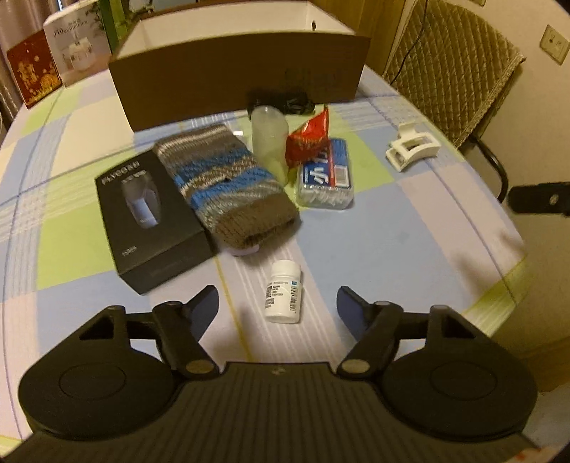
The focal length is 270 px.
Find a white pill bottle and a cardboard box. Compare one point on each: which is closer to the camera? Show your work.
White pill bottle: pixel (284, 286), depth ≈ 20.6 cm
Cardboard box: pixel (196, 60), depth ≈ 25.8 cm
Comparison: 20.6 < 25.8
Answer: white pill bottle
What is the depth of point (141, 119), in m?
0.304
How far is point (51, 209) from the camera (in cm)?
25.7
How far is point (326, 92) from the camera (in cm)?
35.7
